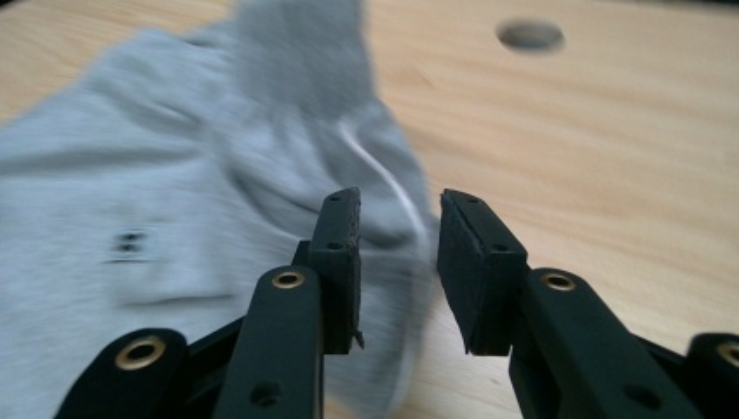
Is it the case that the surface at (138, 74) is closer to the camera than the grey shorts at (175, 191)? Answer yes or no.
no
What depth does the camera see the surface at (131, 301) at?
17.9 cm
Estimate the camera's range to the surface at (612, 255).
17.4 cm
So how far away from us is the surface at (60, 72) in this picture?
32.1 cm
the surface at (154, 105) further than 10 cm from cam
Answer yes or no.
yes
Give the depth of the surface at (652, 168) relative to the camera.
20.3 cm
